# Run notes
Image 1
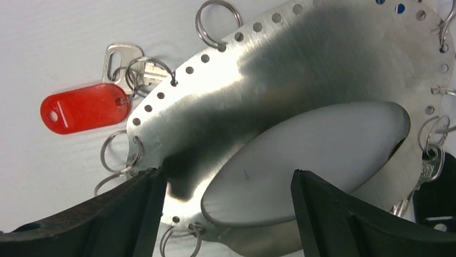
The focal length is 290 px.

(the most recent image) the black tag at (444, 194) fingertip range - 11.3cm
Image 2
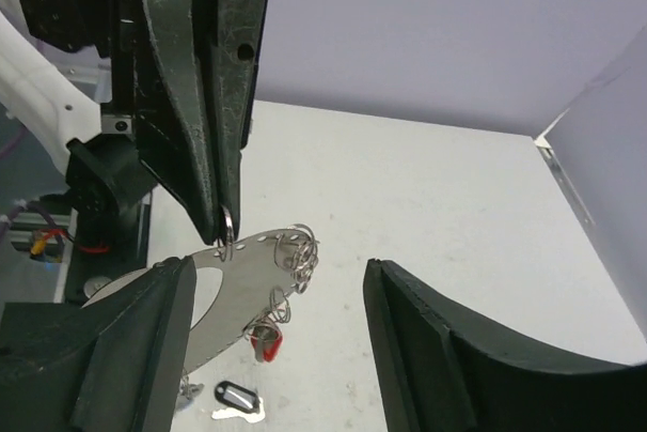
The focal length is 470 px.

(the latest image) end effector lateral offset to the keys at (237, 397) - left by 4.8cm
